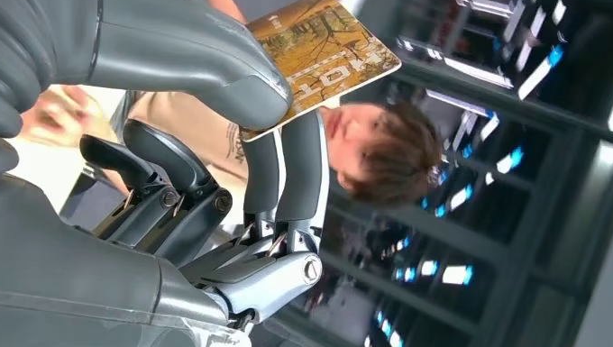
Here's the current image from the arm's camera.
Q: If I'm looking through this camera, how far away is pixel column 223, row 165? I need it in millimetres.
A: The depth is 880 mm.
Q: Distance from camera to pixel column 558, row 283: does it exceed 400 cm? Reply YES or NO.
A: NO
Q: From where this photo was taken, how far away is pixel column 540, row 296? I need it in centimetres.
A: Pixel column 540, row 296 sits about 288.1 cm away.
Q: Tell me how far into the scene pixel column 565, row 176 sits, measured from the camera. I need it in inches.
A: Depth: 116.1 in.
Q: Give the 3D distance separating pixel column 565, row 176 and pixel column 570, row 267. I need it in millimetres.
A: roughly 657 mm
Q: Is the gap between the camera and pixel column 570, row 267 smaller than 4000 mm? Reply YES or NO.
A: YES
